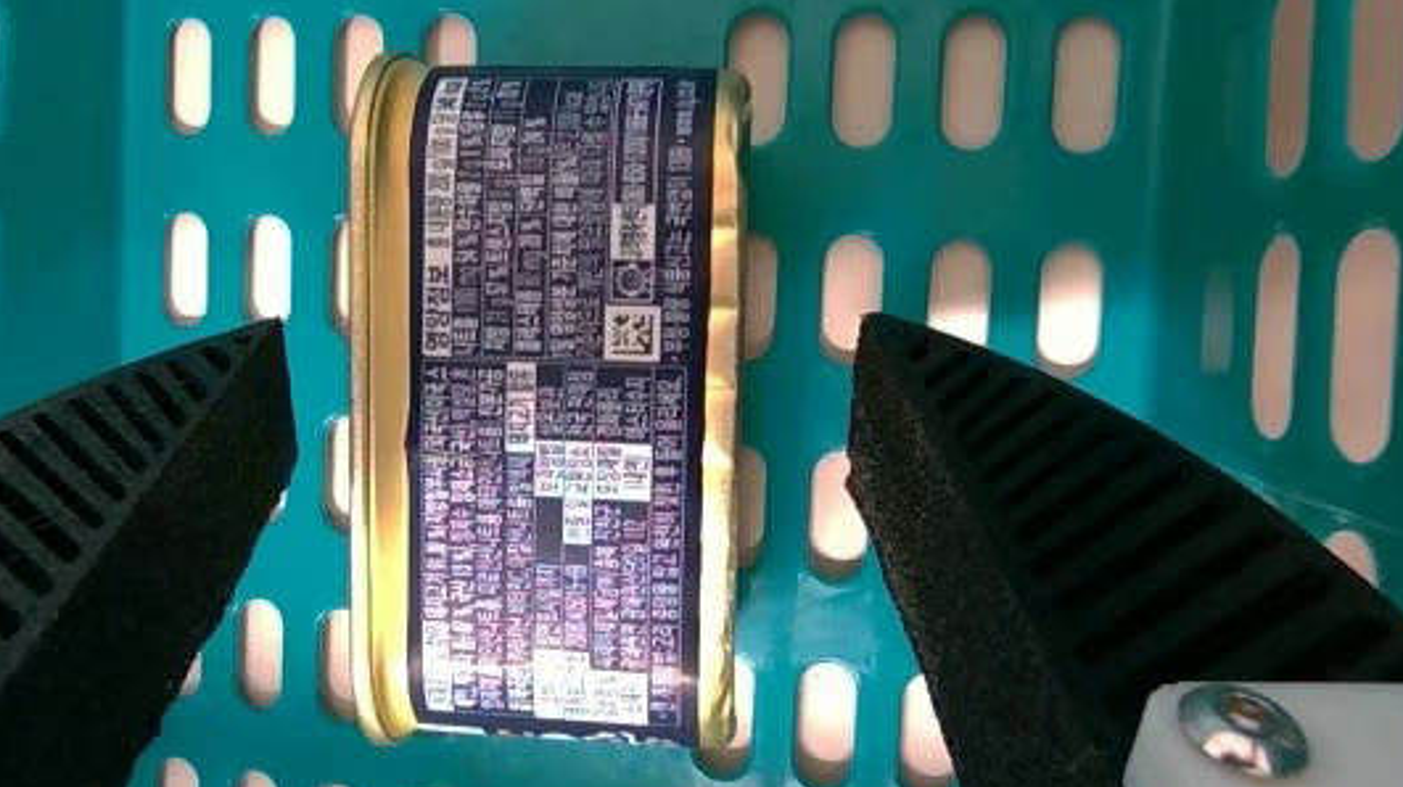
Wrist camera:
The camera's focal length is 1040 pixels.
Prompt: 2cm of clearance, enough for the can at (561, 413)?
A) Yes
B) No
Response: B)

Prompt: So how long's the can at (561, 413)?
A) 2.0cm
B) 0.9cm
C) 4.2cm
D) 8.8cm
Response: D)

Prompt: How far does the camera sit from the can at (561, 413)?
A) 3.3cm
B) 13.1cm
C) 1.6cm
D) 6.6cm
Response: B)

